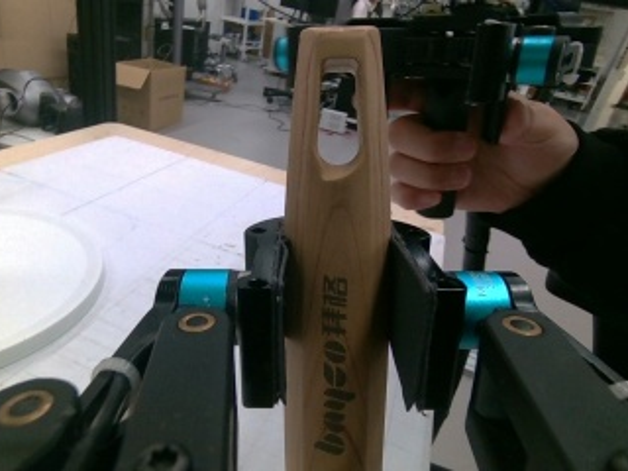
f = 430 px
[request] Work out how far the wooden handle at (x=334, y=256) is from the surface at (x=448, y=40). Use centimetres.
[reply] Approximately 15.1 cm
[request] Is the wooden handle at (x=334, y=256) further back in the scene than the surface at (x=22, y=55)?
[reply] No
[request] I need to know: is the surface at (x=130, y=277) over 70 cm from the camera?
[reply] No
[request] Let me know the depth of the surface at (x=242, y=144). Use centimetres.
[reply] Approximately 261.4 cm
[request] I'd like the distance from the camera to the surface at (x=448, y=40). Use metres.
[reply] Approximately 0.187 m
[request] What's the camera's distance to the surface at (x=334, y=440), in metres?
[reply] Approximately 0.086 m
